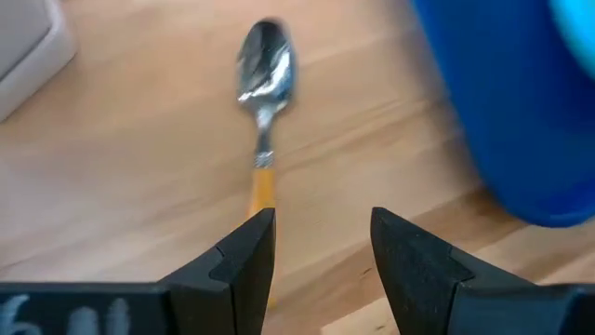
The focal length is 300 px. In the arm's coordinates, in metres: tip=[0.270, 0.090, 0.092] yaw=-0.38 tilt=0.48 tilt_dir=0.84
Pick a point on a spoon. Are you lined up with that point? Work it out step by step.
Spoon: at (263, 121)
Where the gripper would land: (288, 212)
Offset right in the picture ≈ -0.018 m
Offset up in the picture ≈ 0.064 m
Picture right, in the arm's axes = (cos(yaw), sin(yaw)) = (cos(-0.38), sin(-0.38)) = (0.929, -0.371)
Picture up, in the arm's axes = (-sin(yaw), cos(yaw)) = (0.371, 0.929)
Move = offset right * picture right + offset up * picture up = -0.018 * (0.929, -0.371) + 0.064 * (0.371, 0.929) = (0.007, 0.066) m
Goal = tip + move = (0.270, 0.090) + (0.007, 0.066) = (0.277, 0.156) m
Length of the move = sqrt(0.007^2 + 0.066^2) = 0.066 m
Lined up (within 0.02 m)? 0.066 >= 0.02, so no
